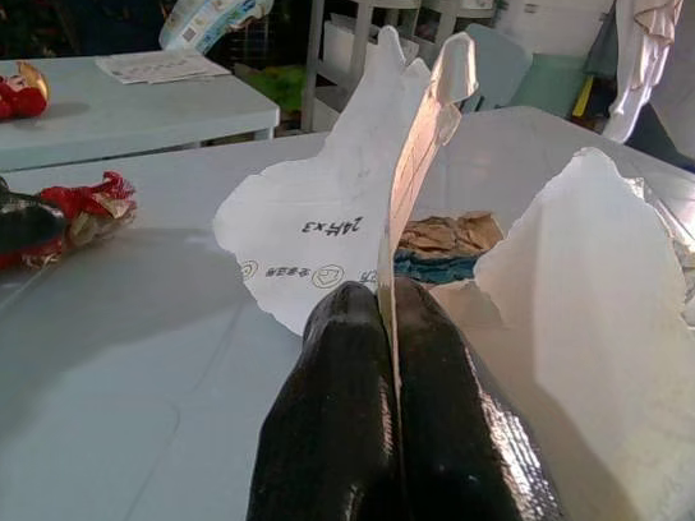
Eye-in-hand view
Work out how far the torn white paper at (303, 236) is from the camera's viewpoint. 0.156 metres
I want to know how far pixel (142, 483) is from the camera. 0.187 metres
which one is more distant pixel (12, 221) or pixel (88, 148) pixel (88, 148)
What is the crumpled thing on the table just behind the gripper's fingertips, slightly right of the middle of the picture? It is a crumpled bit of brown and teal material that looks like paper.
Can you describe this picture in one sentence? Two glossy black gripper fingers hold a thin torn piece upright over a pale table, with more torn white pieces, crumpled brown and teal material, and red wrapped items around it.
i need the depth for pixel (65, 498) 0.177 metres
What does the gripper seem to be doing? It seems to be picking up torn scraps from the table.
